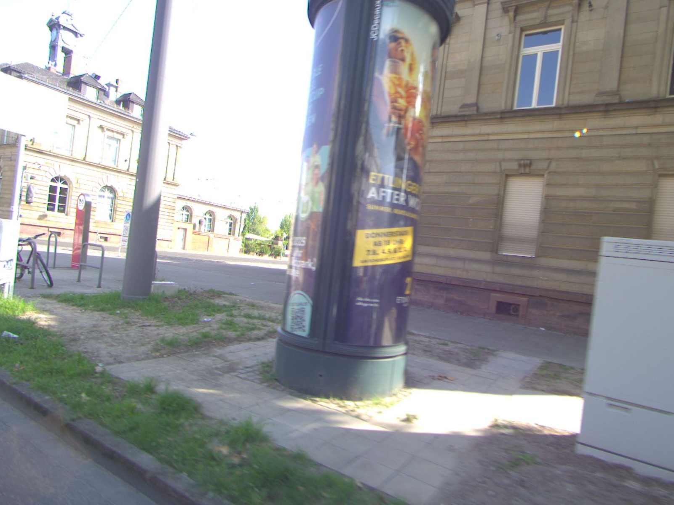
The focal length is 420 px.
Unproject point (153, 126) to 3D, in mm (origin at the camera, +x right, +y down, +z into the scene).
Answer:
(-3145, -2093, 7482)

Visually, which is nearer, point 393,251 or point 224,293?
point 393,251

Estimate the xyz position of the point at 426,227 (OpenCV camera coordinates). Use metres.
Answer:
(2.65, -0.73, 12.19)

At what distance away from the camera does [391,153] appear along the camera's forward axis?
4215 millimetres

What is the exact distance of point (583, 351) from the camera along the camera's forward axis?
747cm

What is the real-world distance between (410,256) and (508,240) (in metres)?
7.75

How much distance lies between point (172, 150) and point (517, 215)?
35.5 m

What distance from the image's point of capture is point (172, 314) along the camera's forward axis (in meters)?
6.99

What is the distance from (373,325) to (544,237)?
8002 millimetres

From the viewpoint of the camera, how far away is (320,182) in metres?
4.33

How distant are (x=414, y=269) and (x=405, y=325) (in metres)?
0.59

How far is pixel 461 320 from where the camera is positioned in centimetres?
990

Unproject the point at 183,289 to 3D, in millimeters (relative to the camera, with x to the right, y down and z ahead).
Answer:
(-3452, 812, 9638)

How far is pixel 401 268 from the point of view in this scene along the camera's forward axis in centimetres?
435

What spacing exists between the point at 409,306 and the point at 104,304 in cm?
546

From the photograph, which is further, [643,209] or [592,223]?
[592,223]

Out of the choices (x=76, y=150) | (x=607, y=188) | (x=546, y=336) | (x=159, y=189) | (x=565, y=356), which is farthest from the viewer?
(x=76, y=150)

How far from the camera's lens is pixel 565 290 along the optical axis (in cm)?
1000

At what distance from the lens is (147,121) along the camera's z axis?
24.7 feet

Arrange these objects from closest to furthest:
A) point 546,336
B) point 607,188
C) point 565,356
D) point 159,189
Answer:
point 565,356, point 159,189, point 546,336, point 607,188

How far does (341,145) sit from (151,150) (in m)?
4.73

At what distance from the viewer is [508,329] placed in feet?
30.3
